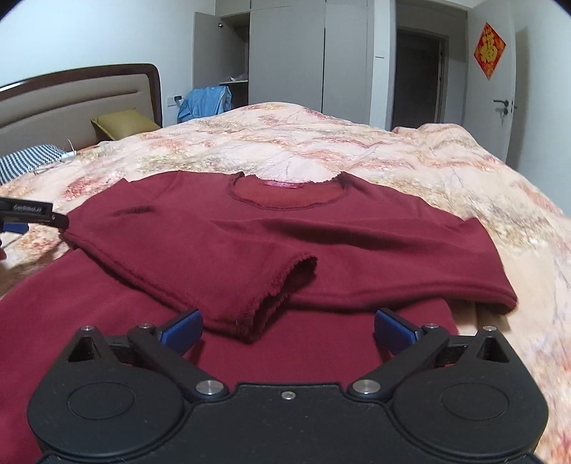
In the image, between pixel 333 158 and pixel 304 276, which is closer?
pixel 304 276

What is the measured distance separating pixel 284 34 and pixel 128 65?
5.351 ft

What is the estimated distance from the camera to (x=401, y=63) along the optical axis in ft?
10.050

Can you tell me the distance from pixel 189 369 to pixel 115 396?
0.024 m

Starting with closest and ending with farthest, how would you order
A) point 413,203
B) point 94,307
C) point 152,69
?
point 94,307, point 413,203, point 152,69

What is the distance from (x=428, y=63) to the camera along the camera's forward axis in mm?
2956

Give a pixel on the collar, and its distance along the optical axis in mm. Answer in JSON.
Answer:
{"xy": [286, 195], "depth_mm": 354}

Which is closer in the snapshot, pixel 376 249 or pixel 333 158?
pixel 376 249

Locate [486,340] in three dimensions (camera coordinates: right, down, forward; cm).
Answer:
(7.1, 3.4, 7.2)

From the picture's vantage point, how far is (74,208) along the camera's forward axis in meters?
0.317

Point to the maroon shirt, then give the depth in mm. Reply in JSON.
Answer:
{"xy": [221, 232], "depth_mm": 257}

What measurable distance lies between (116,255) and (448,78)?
4311mm

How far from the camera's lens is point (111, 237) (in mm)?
230

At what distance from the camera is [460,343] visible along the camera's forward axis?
78 mm

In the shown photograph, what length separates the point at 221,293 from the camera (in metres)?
0.183

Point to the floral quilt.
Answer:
(321,143)

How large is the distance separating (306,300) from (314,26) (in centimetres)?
293.1

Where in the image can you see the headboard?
[71,93]

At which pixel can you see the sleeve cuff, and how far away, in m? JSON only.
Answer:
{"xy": [282, 282], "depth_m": 0.179}

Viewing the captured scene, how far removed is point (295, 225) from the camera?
0.257 meters

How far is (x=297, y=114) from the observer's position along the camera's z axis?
1333 millimetres

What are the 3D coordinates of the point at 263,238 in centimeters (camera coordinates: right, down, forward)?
(-2.5, -0.7, 25.6)
